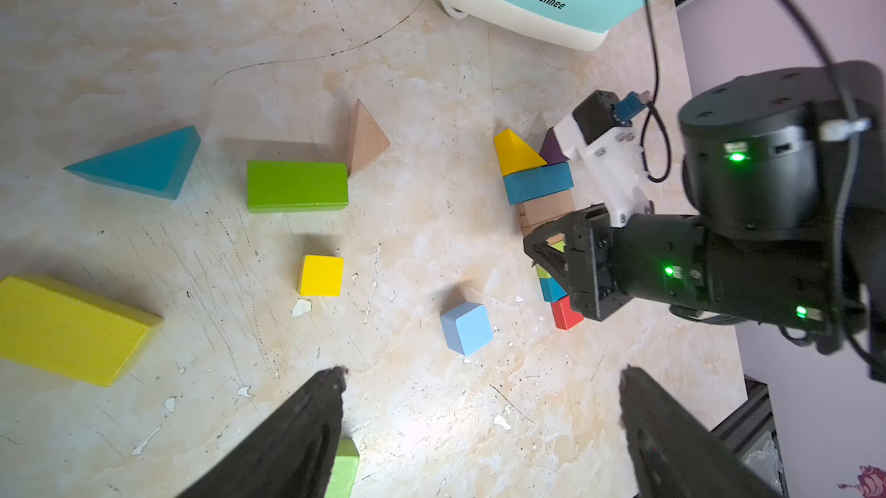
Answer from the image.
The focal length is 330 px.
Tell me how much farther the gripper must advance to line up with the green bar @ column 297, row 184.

Approximately 13.8 centimetres.

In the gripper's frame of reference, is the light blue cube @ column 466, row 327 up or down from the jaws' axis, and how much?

11.9 centimetres down.

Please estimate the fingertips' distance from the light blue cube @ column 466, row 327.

Approximately 17.9 centimetres.

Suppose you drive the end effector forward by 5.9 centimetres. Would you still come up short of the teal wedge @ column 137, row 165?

Yes.

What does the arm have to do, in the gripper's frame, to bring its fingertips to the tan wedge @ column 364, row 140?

8.4 centimetres left / 1.5 centimetres up / 17.9 centimetres forward.

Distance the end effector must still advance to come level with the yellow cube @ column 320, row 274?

Approximately 11.5 centimetres.

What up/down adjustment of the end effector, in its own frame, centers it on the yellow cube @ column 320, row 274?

5.3 centimetres down.

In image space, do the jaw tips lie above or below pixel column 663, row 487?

Above.

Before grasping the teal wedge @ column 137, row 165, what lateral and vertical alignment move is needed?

18.5 centimetres left / 2.3 centimetres up.

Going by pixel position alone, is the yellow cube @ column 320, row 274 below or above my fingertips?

Above.

